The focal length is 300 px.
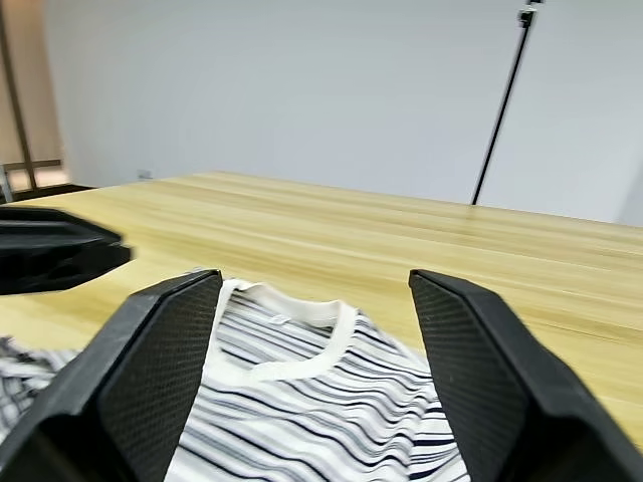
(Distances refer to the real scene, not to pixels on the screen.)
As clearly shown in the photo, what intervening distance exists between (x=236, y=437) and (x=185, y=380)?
0.13 metres

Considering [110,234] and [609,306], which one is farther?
[609,306]

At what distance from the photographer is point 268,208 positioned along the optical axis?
68.6 cm

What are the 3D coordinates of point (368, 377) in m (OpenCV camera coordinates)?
(0.037, 0.089, 0.231)

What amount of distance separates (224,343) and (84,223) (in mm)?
150

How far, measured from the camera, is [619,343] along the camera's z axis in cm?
29.0

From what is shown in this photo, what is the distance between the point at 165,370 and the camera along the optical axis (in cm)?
6.9

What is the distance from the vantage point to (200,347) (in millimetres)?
89

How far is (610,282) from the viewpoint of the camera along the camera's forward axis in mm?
418

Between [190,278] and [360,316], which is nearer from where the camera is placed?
[190,278]

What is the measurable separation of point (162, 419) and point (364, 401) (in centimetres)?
16.8

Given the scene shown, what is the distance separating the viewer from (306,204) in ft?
2.42

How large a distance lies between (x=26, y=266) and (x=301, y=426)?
16.0cm

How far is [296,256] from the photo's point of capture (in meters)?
0.45

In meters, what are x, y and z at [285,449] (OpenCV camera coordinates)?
(-0.019, 0.109, 0.175)

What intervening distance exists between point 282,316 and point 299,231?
0.895 ft

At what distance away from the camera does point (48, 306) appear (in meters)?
0.30

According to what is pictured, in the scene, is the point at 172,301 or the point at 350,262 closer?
the point at 172,301

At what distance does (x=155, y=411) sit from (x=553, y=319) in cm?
38.3

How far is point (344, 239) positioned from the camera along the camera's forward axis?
0.52 metres

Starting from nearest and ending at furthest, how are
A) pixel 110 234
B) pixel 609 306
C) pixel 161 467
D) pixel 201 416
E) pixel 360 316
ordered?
1. pixel 161 467
2. pixel 110 234
3. pixel 201 416
4. pixel 360 316
5. pixel 609 306

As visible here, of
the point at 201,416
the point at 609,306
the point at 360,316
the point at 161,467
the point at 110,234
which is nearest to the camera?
the point at 161,467

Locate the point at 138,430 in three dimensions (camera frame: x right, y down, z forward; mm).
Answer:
(-36, 34, 61)
